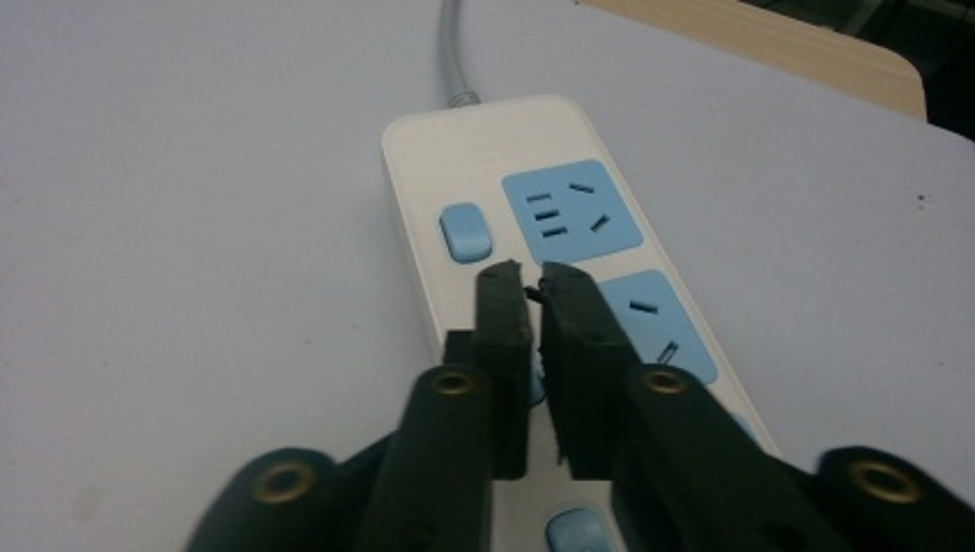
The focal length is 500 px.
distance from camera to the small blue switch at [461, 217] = 14.2 centimeters
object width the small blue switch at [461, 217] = 1.2 centimeters
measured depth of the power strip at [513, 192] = 15.1 centimeters
